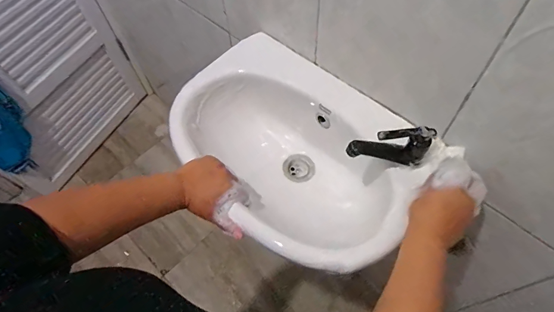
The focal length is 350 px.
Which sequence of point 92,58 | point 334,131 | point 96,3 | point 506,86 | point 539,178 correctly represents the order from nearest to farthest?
point 506,86 → point 539,178 → point 334,131 → point 96,3 → point 92,58

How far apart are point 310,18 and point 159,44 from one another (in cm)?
110.5

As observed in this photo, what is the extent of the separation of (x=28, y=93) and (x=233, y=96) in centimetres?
99.7

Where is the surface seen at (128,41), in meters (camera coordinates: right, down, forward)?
(-0.603, -0.463, 1.429)

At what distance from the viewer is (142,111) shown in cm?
169.2

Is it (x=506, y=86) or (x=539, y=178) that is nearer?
(x=506, y=86)

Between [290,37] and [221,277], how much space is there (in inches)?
36.09

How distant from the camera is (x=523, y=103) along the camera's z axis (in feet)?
1.317

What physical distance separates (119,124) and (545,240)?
1.624 metres

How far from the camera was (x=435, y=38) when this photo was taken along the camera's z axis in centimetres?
43.0

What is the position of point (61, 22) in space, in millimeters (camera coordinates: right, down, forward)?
(-760, -470, 1243)

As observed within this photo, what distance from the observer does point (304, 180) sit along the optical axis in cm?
67.6

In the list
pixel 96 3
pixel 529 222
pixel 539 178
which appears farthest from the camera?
pixel 96 3

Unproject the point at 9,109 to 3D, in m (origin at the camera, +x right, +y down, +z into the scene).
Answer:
(-0.862, -0.149, 1.137)

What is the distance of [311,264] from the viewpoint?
0.465 m

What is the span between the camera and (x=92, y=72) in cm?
142.2

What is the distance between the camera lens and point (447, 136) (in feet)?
1.657

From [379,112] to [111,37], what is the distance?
3.935 ft

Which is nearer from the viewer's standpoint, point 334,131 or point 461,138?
point 461,138

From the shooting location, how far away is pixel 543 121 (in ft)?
1.319

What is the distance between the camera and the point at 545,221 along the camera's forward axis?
48.6cm

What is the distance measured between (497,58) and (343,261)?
0.299m

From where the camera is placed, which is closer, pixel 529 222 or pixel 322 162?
pixel 529 222
